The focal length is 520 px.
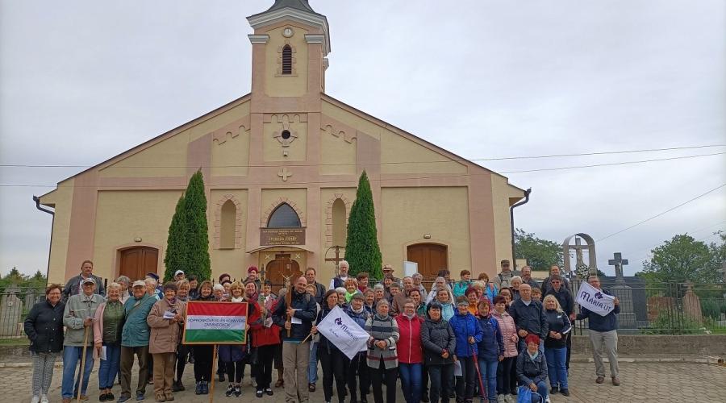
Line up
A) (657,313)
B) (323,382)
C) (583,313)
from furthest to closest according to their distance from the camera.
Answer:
(657,313)
(583,313)
(323,382)

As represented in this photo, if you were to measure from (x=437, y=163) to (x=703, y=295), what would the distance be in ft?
28.4

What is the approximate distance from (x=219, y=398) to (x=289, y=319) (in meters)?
1.73

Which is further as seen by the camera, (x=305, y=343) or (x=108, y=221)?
(x=108, y=221)

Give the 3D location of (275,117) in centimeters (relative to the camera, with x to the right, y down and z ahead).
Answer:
(-318, -306, 1905)

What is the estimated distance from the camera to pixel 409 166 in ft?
59.6

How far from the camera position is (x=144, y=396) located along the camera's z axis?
7805 mm

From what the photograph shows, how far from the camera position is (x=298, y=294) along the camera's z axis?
7641mm

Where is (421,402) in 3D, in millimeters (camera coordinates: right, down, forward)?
(866, 2979, 7762)

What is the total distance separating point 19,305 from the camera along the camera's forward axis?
13516 millimetres

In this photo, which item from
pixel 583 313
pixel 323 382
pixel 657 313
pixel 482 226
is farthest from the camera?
pixel 482 226

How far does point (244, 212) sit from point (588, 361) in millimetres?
11848

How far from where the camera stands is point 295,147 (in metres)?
18.8

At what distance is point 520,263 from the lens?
3409 centimetres

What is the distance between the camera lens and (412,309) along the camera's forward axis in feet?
24.0

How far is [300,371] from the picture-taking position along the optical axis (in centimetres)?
743

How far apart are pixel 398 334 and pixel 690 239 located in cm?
5873

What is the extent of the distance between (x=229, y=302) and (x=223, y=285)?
1.42 m

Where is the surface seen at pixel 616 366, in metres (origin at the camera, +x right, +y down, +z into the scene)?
(4.31, 2.80, 8.90)

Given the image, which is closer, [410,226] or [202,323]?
[202,323]

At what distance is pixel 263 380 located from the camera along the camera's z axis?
7.96 m

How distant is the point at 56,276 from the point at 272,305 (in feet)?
43.1

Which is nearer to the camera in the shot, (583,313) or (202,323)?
(202,323)
